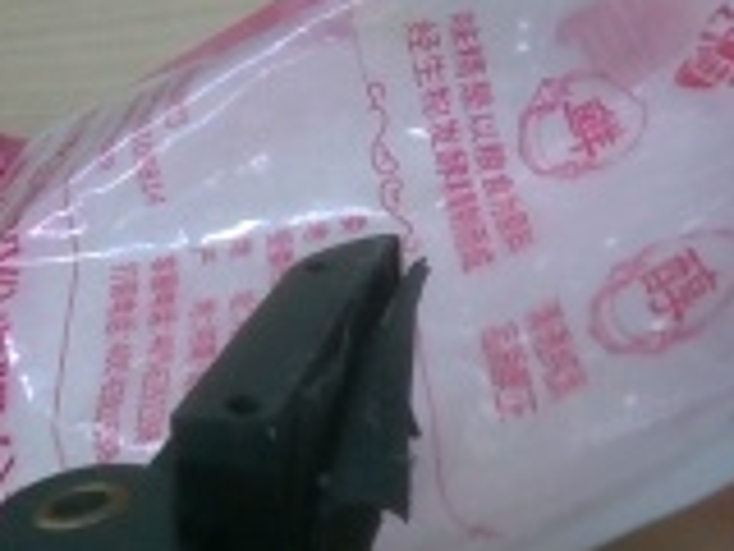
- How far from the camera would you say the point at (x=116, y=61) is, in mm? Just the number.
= 285
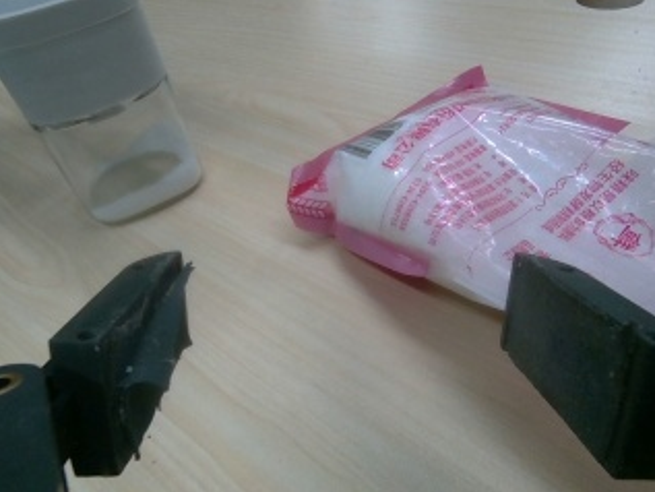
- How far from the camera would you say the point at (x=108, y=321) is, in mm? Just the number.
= 68
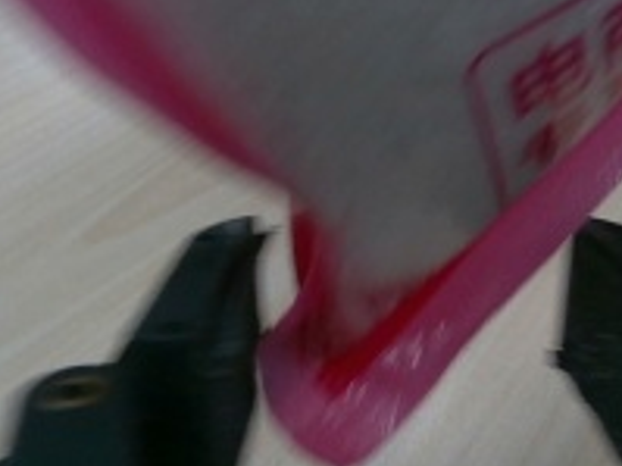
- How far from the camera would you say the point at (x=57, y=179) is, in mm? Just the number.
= 232
